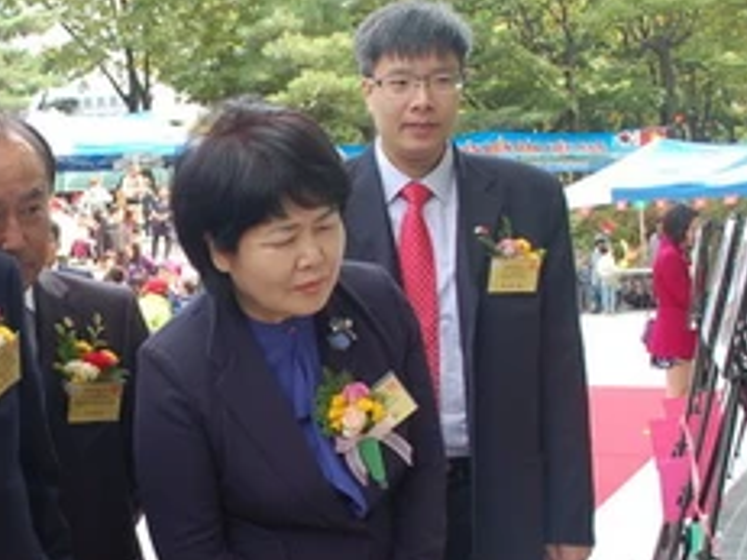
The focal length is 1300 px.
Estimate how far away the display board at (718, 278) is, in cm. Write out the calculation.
Edge pixels: (724, 218), (713, 360)
Physical span ≈ 36.5 cm
Span in the image = √((724 - 713)² + (360 - 218)²) = 142 px
Depth = focal length · physical span / span in the image = 1300 · 36.5 / 142 = 334.2 cm
